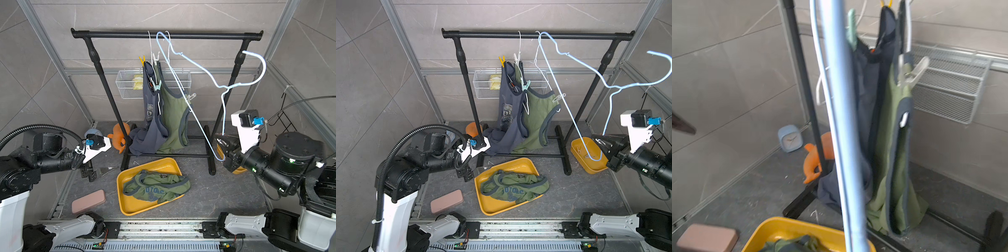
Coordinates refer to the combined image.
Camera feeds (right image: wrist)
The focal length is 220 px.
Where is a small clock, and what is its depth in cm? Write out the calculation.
Location: (790, 138)
Opposite edges: (785, 125), (794, 150)
Size in the image = sqrt((794 - 785)^2 + (150 - 125)^2) = 27 px
True size: about 10.7 cm
Depth = focal length * true size / size in the image = 220 * 10.7 / 27 = 87.2 cm
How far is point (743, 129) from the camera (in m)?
0.897
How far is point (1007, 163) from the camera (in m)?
0.708
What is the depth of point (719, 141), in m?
0.828
